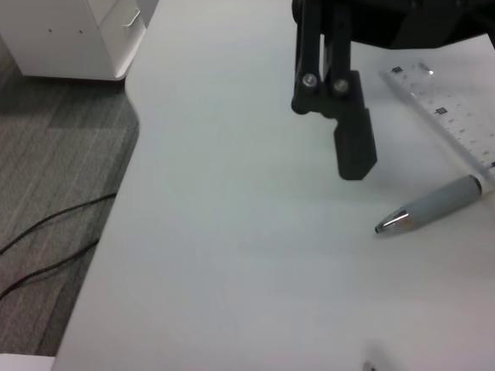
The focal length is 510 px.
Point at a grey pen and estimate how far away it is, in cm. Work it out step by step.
Location: (462, 192)
Opposite edges: (376, 232), (480, 184)
Apparent size = sqrt((480 - 376)^2 + (232 - 184)^2) = 115 px
Real size: about 5.6 cm
Distance = focal length * real size / apparent size = 510 * 5.6 / 115 = 24.8 cm
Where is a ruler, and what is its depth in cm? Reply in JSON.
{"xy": [488, 148], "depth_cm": 26.5}
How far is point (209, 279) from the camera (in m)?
0.239
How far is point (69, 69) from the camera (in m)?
1.546
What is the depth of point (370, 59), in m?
0.337
